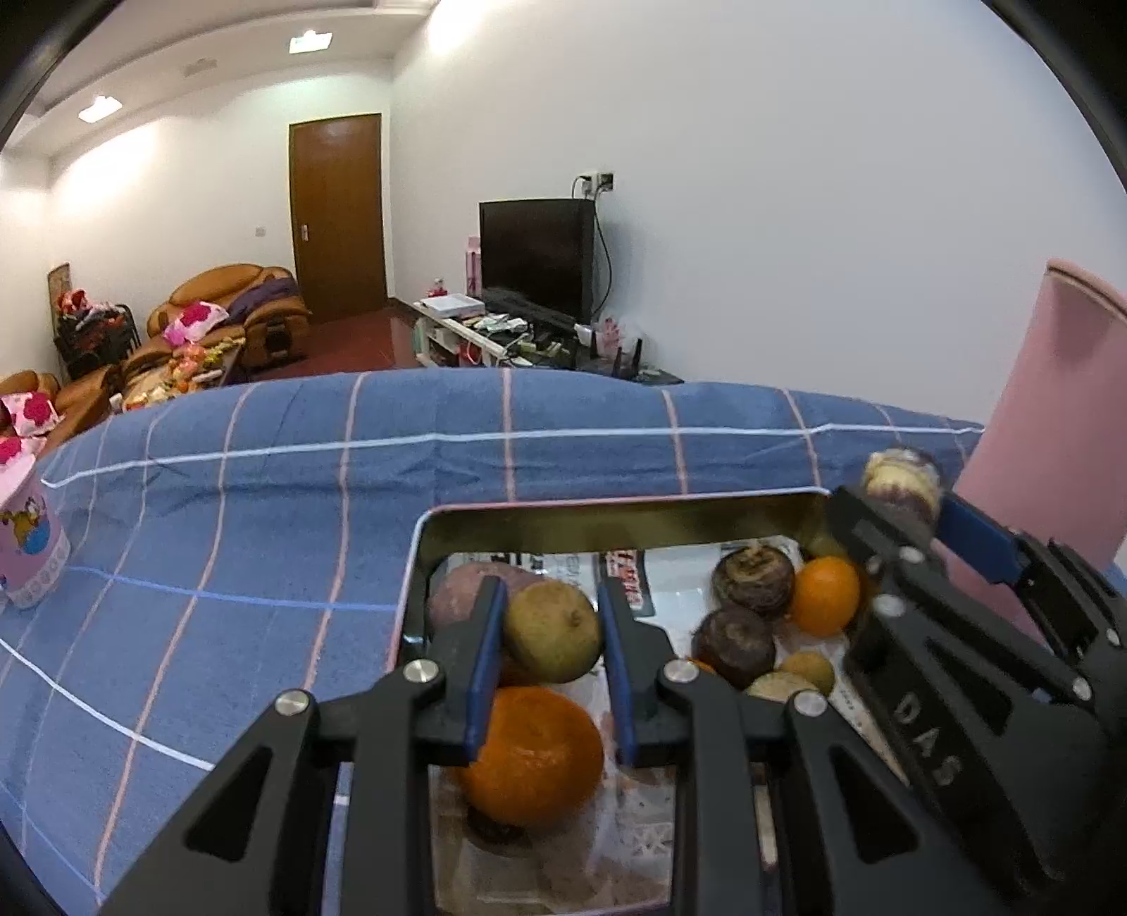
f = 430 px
<question>Is the kiwi at (x=553, y=634) over 0.4 in across?</question>
<answer>Yes</answer>
<question>Which horizontal direction does the big orange at (x=537, y=771) take toward the smaller orange at (x=827, y=586) in this image, right or left?</question>
<answer>Right</answer>
<question>Given the smaller orange at (x=827, y=586), is the kiwi at (x=553, y=634) left or right of it in the image?</question>
<answer>Left</answer>
